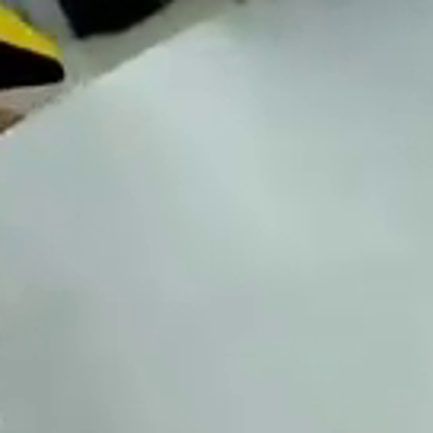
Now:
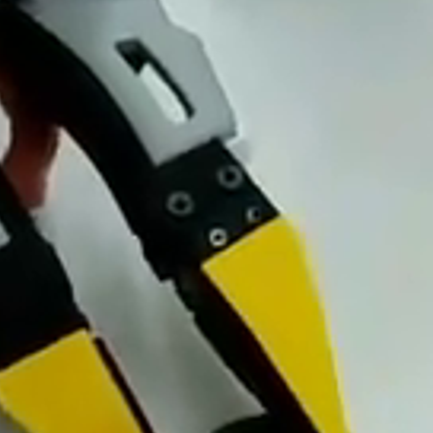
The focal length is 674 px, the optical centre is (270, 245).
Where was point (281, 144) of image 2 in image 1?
[425, 195]
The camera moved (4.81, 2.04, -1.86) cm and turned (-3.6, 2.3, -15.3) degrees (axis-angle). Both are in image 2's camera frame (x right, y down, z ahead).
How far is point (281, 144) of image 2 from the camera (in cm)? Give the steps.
Match in image 1: (425, 195)
Lens distortion: small
With the camera's turn undone = (425, 195) rotated by (3.6, -2.3, 15.3) degrees = (411, 192)
Disparity in x = 411 − 281 = 130 px
Pixels from centre = 411 − 270 = 141 px
Depth = (focal length × move right − pixels from centre × move ahead) / disparity = (674 × 4.81 − 141 × (-1.86)) / 130 = (3241.94 − (-262.26)) / 130 = 3504.2 / 130 = 27.0 cm
